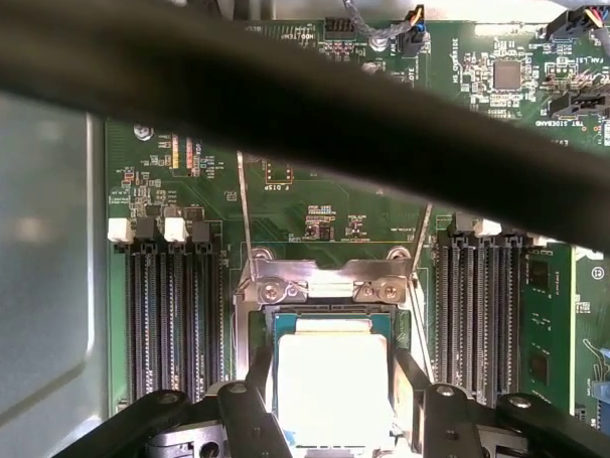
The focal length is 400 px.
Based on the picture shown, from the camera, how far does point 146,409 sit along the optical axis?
94 mm

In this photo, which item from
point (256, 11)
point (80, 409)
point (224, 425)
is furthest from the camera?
point (256, 11)

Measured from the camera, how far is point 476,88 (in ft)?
0.528

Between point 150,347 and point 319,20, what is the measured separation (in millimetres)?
147

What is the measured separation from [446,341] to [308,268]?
0.208 feet

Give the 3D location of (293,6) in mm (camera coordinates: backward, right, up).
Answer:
(-174, -5, 97)

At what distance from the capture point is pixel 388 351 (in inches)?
6.08

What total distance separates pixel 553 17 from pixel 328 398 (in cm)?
17.9

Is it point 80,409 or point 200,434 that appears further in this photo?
point 80,409

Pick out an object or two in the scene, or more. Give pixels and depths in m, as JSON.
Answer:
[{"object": "cpu", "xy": [330, 394], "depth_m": 0.149}, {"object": "socket", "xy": [326, 290], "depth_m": 0.153}]

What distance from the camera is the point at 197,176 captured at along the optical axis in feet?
0.521

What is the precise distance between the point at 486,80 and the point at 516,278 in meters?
0.080

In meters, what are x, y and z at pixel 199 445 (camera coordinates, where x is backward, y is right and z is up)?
(-0.093, -0.025, -0.052)

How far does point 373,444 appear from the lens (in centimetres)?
15.1

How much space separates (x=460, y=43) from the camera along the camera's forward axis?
6.33 inches

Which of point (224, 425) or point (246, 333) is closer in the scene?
point (224, 425)

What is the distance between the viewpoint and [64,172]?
5.38 inches

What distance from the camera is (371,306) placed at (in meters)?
0.155
